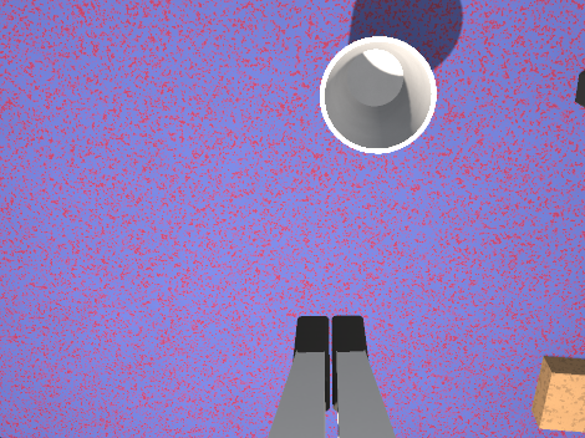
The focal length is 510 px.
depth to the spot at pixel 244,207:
0.462 meters.
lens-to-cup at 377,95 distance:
0.404 meters.
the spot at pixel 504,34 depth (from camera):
0.376 meters.
